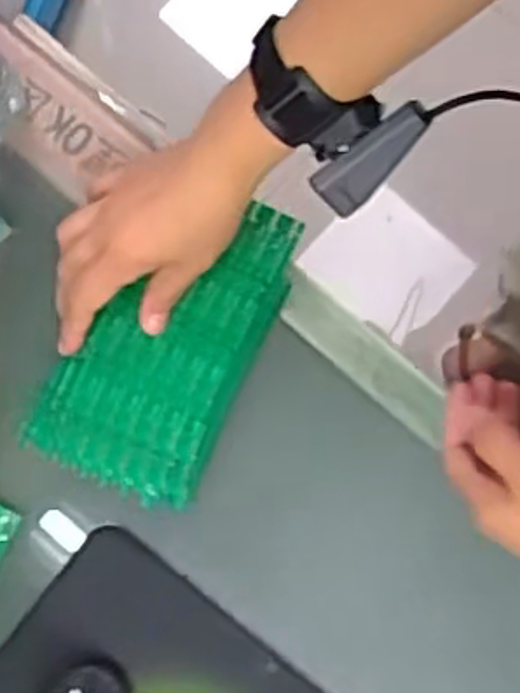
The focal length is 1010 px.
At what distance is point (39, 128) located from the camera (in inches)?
25.80

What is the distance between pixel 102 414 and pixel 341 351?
5.89 inches

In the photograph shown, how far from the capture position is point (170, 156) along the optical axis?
0.555m

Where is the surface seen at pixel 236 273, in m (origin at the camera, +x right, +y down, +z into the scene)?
(-0.014, -0.045, 0.602)

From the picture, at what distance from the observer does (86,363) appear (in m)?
0.603

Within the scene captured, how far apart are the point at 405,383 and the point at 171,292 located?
15.7 cm

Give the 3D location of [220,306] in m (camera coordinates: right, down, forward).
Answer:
(-0.023, -0.025, 0.603)

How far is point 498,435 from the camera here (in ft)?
1.718

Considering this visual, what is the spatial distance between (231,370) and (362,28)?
223mm

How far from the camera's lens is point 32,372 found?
0.722 m

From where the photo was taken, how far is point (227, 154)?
52.4 cm

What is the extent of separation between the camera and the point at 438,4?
45.0cm

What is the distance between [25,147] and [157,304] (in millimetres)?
163

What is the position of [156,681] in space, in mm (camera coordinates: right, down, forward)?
(-58, 188, 614)

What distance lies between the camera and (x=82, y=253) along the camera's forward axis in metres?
0.575

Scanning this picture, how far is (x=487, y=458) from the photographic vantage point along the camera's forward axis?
51.6 cm
